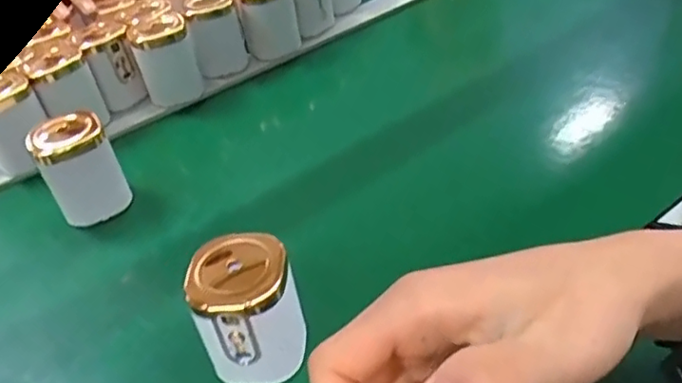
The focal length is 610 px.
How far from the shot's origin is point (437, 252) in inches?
19.98

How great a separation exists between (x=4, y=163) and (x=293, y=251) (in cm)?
27.3

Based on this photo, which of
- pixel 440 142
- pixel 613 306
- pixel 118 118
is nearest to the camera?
pixel 613 306

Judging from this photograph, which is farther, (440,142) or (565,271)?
(440,142)

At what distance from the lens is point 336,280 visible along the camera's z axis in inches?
19.69

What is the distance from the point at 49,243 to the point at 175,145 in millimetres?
192

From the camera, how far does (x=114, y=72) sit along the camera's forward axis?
589 mm

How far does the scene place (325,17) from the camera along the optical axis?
0.686 meters

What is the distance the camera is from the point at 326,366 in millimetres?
217

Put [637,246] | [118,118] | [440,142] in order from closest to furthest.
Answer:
1. [637,246]
2. [440,142]
3. [118,118]

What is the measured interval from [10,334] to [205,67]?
0.326 m

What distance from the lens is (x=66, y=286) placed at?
441mm

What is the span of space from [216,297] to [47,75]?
0.338 m

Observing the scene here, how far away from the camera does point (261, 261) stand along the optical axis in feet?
1.093

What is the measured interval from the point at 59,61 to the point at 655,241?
1.679ft

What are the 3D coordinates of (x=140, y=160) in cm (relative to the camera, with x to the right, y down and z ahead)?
(-20.4, -3.1, 62.3)

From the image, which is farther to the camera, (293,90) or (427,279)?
(293,90)

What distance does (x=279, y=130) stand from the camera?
28.10 inches

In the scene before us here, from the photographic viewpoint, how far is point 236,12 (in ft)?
2.016

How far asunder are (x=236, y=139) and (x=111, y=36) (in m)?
0.166

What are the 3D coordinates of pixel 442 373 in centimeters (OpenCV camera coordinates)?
(2.8, 5.0, 16.8)

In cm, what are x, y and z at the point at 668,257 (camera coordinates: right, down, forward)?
(12.5, 2.5, 23.5)

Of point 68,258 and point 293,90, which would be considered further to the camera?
point 293,90
